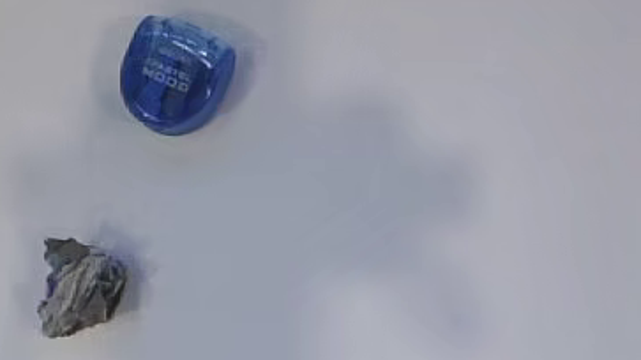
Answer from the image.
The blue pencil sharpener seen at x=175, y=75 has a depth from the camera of 30.7 cm.
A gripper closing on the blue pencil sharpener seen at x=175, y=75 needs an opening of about 3.7 cm.
